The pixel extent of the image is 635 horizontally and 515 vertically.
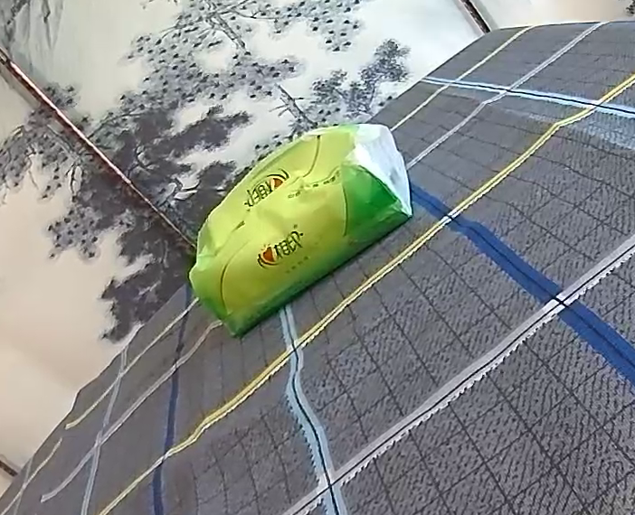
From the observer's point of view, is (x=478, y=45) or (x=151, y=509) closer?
(x=151, y=509)

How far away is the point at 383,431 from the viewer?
0.629ft

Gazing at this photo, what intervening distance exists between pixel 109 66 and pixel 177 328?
36.4cm

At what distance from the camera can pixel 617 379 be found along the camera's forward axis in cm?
13.5

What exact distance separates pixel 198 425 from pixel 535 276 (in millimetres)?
205

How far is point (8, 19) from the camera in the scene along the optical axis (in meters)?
0.578

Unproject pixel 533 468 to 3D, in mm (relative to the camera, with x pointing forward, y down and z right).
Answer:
(135, 56, 58)

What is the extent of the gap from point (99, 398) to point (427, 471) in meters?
0.452

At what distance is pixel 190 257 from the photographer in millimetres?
718

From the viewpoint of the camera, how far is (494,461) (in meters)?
0.146

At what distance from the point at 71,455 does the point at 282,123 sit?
460mm

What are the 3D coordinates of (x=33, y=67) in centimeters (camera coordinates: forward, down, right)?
(60.5, -25.1, -35.7)

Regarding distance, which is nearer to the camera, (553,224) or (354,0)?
(553,224)

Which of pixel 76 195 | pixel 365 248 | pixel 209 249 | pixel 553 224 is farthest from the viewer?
pixel 76 195

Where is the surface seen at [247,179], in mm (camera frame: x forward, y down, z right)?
(360, -52, -46)

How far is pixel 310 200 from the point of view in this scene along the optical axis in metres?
0.312

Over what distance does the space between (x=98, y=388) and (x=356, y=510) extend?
0.469m

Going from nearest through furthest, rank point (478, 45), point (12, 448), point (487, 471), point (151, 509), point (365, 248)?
point (487, 471) → point (151, 509) → point (365, 248) → point (478, 45) → point (12, 448)

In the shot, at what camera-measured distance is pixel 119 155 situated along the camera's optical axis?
2.179 feet

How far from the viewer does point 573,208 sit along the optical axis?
8.37 inches

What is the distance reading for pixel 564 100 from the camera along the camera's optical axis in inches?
11.76

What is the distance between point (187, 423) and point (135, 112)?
18.24 inches
